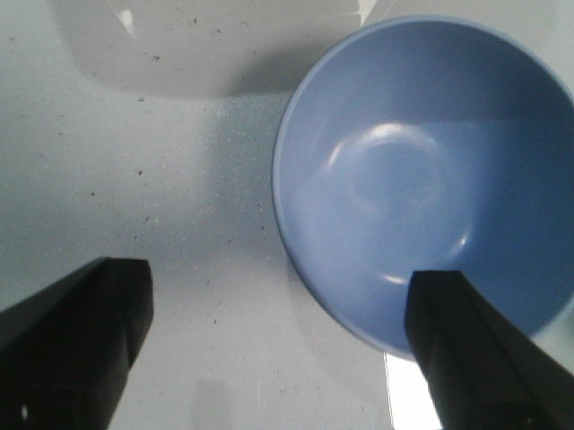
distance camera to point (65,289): 89 millimeters
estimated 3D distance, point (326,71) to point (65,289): 128 millimeters
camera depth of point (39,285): 204 millimeters
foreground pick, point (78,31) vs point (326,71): point (326,71)
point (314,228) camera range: 220 millimeters
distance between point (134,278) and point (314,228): 132 millimeters
